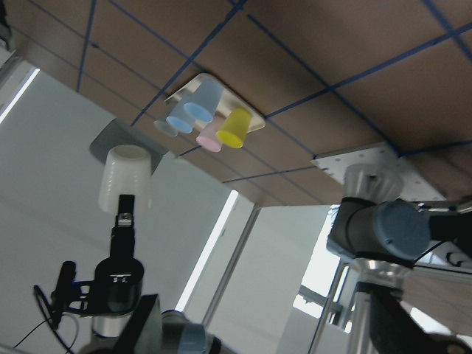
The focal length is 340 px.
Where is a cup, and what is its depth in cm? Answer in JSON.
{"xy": [203, 101], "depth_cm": 80.8}
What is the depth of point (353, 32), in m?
0.539
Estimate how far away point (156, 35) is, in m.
0.767
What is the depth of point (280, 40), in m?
0.623
